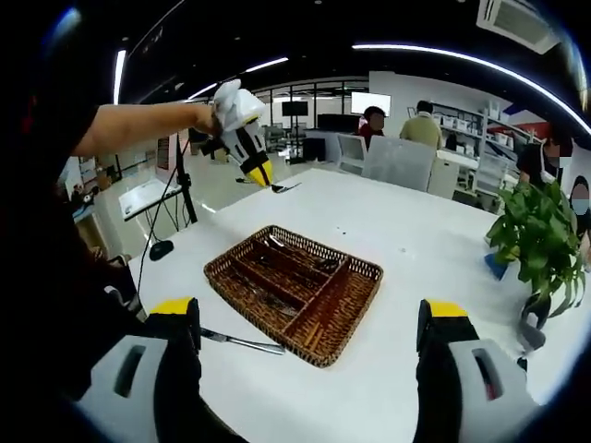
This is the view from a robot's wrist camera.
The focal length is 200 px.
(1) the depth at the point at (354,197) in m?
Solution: About 0.9 m
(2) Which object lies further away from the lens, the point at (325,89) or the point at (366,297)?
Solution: The point at (325,89)
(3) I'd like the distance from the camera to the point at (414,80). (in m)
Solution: About 3.6 m
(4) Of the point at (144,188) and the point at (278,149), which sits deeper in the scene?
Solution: The point at (278,149)
